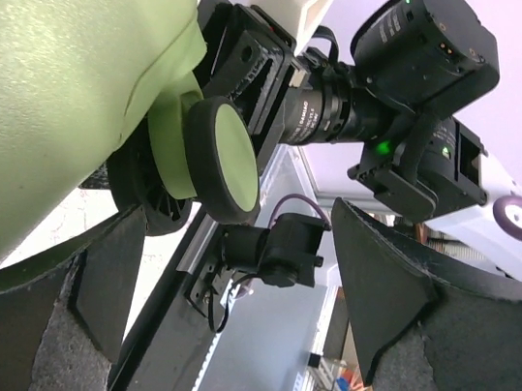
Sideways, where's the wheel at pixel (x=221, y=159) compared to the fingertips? Left by 0.2 in
